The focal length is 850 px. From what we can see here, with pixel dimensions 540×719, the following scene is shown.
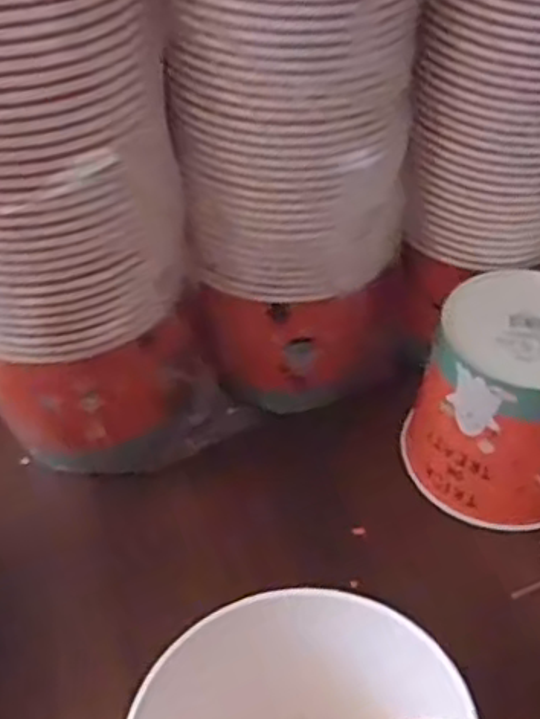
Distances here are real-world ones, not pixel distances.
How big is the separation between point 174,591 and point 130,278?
0.716 ft

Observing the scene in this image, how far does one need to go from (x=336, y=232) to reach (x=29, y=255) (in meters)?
0.18

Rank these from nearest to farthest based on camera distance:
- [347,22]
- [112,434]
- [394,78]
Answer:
[347,22] → [394,78] → [112,434]

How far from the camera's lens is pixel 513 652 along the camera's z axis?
21.84 inches

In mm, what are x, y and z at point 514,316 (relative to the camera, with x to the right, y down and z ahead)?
(181, -31, 613)

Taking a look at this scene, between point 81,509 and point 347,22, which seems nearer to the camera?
point 347,22

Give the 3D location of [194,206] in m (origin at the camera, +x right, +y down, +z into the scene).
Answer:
(-0.047, -0.099, 0.584)

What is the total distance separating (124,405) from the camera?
0.64 metres

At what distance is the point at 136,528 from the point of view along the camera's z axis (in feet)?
2.12

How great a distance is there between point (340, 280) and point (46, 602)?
11.77 inches

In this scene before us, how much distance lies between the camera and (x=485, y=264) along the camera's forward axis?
0.65 m

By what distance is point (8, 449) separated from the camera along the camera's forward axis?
27.77 inches

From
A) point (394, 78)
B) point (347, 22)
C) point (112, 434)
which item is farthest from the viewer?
point (112, 434)

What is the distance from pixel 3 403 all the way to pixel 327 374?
9.48 inches

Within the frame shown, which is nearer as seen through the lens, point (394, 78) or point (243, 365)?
point (394, 78)

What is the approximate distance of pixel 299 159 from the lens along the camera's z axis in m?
0.52

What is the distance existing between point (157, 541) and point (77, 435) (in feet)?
0.32

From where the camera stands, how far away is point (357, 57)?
0.49 metres

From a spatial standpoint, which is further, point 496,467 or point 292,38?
point 496,467

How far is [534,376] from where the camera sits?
0.55 metres

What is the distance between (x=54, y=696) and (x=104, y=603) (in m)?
0.07

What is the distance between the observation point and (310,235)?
1.803 ft

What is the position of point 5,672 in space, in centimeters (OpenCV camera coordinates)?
(-16.7, 20.2, 56.3)
